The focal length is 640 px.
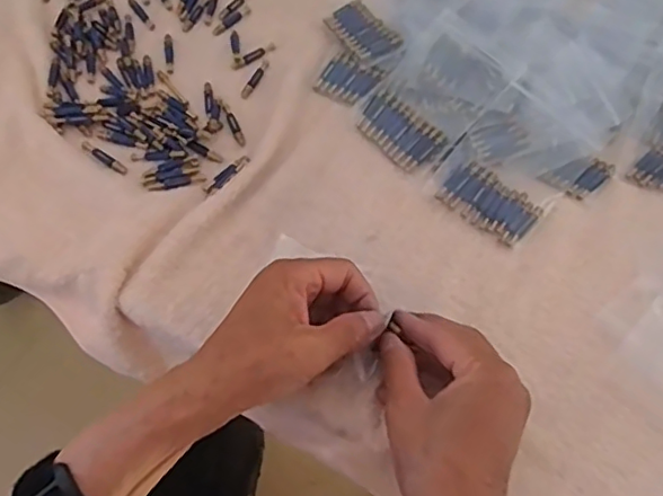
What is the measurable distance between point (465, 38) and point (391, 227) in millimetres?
168

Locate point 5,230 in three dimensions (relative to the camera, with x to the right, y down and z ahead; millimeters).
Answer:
(-216, -12, 426)

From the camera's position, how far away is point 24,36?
0.51 metres

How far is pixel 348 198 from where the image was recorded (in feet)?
1.49

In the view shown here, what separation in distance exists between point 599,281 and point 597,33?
207 mm

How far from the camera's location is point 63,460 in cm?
31.7

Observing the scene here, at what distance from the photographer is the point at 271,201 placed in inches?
17.59

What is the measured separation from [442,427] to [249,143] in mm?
252

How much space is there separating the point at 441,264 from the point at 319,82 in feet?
0.58

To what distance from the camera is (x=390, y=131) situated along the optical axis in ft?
1.58

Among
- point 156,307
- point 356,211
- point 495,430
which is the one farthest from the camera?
point 356,211

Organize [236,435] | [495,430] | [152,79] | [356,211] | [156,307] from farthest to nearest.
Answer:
[236,435] > [152,79] > [356,211] > [156,307] > [495,430]

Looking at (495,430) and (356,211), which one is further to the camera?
(356,211)

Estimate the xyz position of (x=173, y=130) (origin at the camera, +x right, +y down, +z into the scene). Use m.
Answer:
(-0.114, -0.085, 0.464)

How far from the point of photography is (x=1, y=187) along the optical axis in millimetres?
443

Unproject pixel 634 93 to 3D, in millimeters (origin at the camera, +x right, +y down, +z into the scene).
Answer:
(227, -116, 481)

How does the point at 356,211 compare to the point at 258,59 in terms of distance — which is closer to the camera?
the point at 356,211

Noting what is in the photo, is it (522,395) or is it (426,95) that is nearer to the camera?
(522,395)

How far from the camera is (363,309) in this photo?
375 millimetres

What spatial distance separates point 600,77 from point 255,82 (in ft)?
0.86

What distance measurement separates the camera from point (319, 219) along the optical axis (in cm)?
44.4

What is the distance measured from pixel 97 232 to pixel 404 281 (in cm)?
20.5

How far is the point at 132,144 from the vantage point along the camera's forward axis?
1.525 ft
